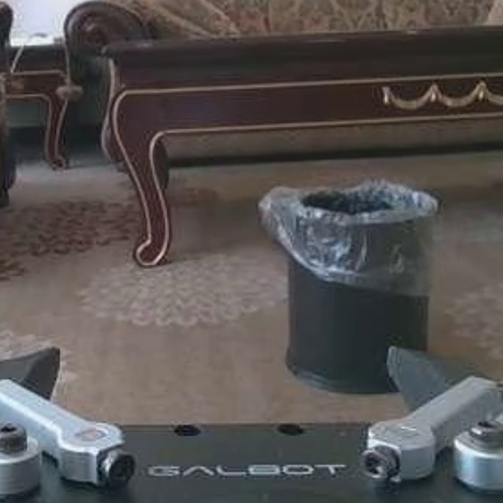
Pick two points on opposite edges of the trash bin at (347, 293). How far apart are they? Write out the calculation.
Real span ≈ 33.4 cm
Edges: (347, 187), (347, 391)
Apparent span = 391 − 187 = 204 px
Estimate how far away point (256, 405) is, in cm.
102.8
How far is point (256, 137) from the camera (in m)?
2.71
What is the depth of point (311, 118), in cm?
159.0
